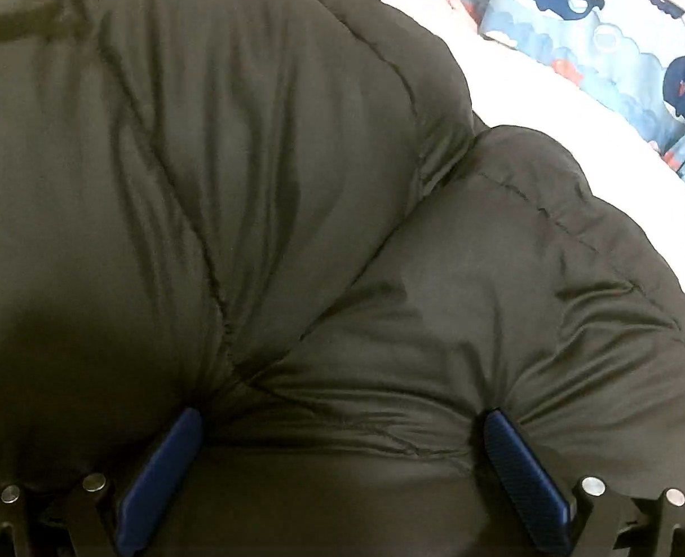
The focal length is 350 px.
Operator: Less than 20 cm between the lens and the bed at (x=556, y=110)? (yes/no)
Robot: No
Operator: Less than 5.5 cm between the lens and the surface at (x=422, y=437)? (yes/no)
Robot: No
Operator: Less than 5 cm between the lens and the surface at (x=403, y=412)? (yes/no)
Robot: No
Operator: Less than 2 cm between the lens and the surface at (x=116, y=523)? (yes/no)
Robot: No
